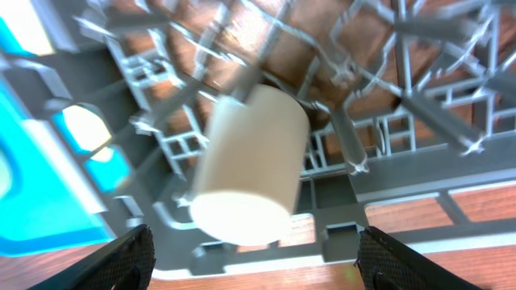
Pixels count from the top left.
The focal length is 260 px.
Input: What's the distance to the white cup seen at <251, 161> from the camera position? [inches]
Output: 5.6
Input: Tool tip moves 6 in along its heading. Still short of the grey dish rack seen at <387, 174> afterwards? Yes or no?
Output: No
Input: Is the gripper lined up with the grey dish rack seen at <387, 174> to within 1.8 in? Yes or no?
Output: No
Input: For alignment with the white cup seen at <251, 161>, how should the TCP move sideways and vertically in the tool frame? [inches]
Output: left by 0.1 and up by 0.1
